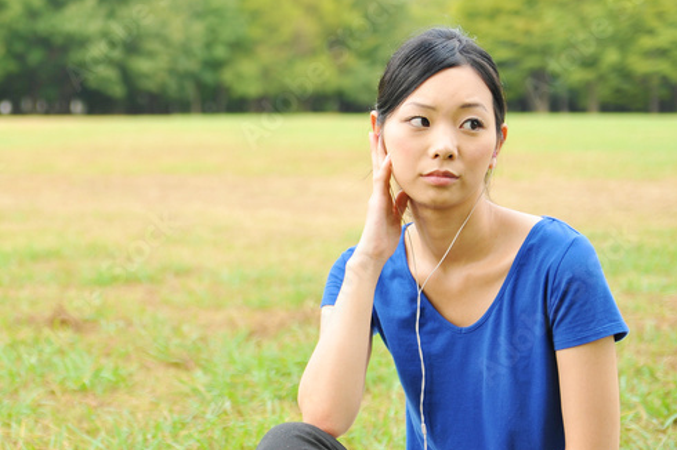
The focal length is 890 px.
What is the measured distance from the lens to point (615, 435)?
1.89m

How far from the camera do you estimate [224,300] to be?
590 cm

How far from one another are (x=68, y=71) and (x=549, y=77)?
93.3 feet

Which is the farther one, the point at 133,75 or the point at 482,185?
the point at 133,75

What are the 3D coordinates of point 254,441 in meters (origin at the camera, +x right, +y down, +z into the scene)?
(-0.33, 0.85, 3.44)

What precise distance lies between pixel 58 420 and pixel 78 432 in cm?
20

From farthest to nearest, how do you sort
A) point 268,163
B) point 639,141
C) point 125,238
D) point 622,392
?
point 639,141, point 268,163, point 125,238, point 622,392

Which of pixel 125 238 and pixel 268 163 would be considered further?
pixel 268 163

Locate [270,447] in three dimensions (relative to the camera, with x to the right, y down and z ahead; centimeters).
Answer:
(-15, 49, 193)

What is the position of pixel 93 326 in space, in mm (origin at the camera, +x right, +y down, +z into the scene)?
(-1453, 600, 5105)

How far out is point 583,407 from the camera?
188cm

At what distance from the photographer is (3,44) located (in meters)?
43.2

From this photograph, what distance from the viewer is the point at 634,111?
186 feet

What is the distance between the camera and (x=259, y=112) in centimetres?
5455

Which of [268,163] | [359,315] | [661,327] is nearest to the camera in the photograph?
[359,315]

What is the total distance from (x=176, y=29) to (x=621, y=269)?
141 ft

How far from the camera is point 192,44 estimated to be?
48.3 m

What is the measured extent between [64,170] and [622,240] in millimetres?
9371

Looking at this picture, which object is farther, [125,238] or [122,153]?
[122,153]

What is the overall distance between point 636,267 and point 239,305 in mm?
3199

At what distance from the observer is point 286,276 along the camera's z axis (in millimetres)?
6672

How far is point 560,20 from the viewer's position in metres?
55.3

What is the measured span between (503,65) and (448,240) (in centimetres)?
5524
